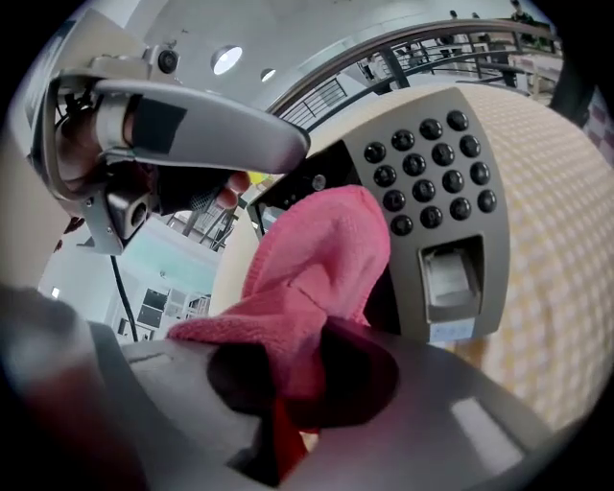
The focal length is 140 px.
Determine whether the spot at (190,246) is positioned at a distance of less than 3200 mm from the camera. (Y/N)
Y
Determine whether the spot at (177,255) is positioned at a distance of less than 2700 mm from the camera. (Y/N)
Y
